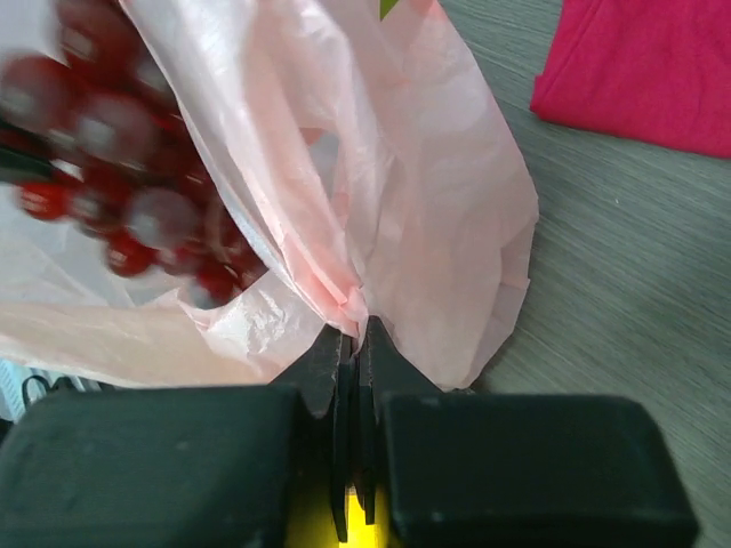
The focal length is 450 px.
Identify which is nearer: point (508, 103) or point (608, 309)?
point (608, 309)

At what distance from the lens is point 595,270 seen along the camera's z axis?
0.288 m

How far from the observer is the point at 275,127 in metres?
0.110

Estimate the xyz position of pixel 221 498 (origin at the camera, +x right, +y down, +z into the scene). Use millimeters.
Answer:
(-10, 15, 30)

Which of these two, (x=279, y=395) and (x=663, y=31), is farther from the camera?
(x=663, y=31)

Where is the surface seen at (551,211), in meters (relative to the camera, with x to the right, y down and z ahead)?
(0.127, -0.043, 0.308)

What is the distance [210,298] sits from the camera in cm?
18.1

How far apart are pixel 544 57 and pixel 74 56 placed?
31.1 cm

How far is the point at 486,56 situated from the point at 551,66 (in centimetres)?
5.6

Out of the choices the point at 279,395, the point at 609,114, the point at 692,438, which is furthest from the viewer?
the point at 609,114

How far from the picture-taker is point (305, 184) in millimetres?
114

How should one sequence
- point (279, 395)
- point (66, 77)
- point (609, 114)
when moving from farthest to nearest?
point (609, 114)
point (66, 77)
point (279, 395)

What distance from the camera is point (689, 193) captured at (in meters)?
0.271

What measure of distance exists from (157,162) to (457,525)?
14.2 centimetres

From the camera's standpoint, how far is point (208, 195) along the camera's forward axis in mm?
155

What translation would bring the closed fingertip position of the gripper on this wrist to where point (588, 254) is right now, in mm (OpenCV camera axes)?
(148, -31, 143)

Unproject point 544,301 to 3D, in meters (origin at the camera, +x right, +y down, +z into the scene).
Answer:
(0.119, 0.019, 0.300)

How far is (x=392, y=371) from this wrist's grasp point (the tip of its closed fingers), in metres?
0.055

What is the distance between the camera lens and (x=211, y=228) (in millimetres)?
160

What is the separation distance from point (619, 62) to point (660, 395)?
0.702 feet

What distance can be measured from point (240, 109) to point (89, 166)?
0.217 ft

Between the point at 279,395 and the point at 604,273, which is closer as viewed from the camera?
the point at 279,395

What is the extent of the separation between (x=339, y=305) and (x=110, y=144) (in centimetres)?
8.3

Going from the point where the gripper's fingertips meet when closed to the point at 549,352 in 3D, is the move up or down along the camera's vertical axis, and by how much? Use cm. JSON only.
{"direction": "down", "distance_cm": 3.4}

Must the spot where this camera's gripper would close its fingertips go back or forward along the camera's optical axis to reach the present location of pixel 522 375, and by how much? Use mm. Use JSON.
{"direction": "forward", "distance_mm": 149}

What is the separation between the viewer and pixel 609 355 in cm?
27.6

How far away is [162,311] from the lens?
22.1cm
